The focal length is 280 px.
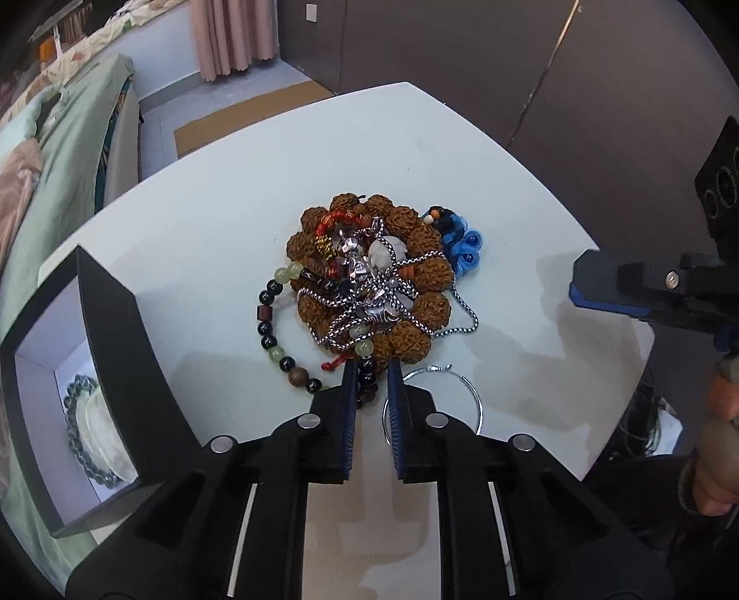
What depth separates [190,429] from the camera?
0.361 feet

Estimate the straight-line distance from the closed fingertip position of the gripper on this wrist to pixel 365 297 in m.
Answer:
0.034

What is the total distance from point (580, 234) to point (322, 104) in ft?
0.840

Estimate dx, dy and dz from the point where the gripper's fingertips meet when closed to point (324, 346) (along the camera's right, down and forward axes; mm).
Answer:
(-21, -11, 2)

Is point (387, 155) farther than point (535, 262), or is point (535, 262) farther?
point (387, 155)

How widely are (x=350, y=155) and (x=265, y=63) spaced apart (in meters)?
1.642

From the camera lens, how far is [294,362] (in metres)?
0.130

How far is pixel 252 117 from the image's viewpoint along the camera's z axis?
0.886 m

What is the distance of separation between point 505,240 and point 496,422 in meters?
0.116

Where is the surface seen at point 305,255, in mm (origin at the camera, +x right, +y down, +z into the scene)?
(-32, -20, 140)

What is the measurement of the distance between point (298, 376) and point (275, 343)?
0.82 inches

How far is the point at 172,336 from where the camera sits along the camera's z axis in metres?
0.128

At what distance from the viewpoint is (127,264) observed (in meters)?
0.140

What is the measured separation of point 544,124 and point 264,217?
576 millimetres

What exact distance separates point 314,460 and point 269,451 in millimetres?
12

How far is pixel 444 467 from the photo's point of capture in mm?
60

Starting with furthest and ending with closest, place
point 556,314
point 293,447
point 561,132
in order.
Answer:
point 561,132, point 556,314, point 293,447

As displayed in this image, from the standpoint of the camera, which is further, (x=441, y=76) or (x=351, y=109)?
(x=441, y=76)

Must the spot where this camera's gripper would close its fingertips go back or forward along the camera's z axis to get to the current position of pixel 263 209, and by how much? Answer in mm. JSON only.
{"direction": "forward", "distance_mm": 35}

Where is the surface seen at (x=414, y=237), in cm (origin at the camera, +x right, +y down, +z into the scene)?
(2.3, -3.0, 14.1)

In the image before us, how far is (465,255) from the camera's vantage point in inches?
6.08

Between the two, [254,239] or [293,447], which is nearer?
[293,447]

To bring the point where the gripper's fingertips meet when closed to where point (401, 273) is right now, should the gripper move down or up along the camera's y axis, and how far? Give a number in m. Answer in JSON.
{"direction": "up", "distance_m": 0.045}

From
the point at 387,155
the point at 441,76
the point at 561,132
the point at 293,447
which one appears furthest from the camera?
the point at 441,76

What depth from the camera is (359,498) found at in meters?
0.108

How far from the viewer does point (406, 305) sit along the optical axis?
131 millimetres

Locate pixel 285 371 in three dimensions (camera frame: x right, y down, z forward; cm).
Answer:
(-4.0, 3.6, 12.8)
